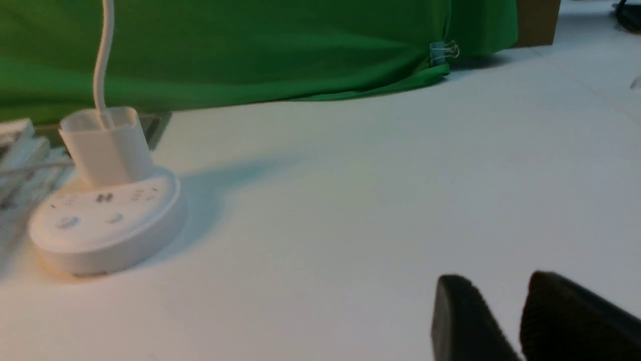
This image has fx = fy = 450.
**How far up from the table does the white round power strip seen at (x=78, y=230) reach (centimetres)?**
Its top is 3.4 centimetres up.

